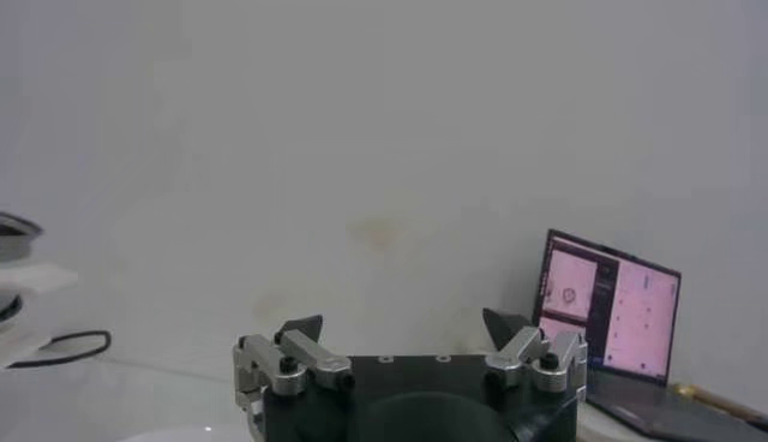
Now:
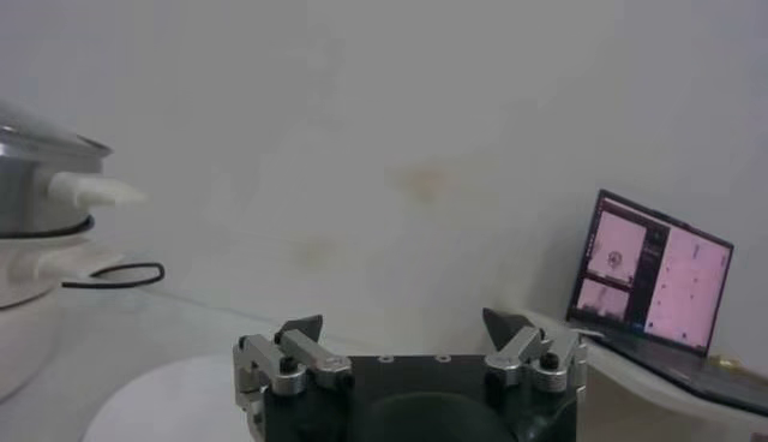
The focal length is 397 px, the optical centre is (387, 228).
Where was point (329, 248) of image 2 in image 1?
[287, 301]
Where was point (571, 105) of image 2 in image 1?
[517, 148]
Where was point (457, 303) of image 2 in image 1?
[419, 348]
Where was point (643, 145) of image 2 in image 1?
[589, 183]
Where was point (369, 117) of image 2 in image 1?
[321, 170]
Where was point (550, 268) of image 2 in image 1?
[509, 307]
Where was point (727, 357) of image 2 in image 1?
[686, 385]
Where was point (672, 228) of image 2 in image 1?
[621, 262]
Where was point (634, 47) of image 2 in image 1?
[571, 92]
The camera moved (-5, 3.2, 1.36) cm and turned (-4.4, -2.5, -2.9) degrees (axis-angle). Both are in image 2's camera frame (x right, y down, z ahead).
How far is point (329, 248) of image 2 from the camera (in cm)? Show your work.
Match in image 1: (287, 301)
Lens distortion: small
Corrected for the turn = (287, 301) rotated by (4.4, 2.5, 2.9) degrees = (303, 265)
Parallax in x = 303 - 329 = -26 px
Pixels from centre = 303 - 387 = -84 px
Depth = (focal length · move right - pixels from centre · move ahead) / parallax = (397 · (-5) - (-84) · 1.36) / (-26) = (-1985 - (-114.24)) / (-26) = -1870.76 / (-26) = 72.0 cm
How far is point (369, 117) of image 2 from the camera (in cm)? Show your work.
Match in image 1: (321, 170)
Lens distortion: small
Corrected for the turn = (321, 170) rotated by (4.4, 2.5, 2.9) degrees = (342, 136)
Parallax in x = 342 - 369 = -27 px
Pixels from centre = 342 - 387 = -45 px
Depth = (focal length · move right - pixels from centre · move ahead) / parallax = (397 · (-5) - (-45) · 1.36) / (-27) = (-1985 - (-61.2)) / (-27) = -1923.8 / (-27) = 71.3 cm
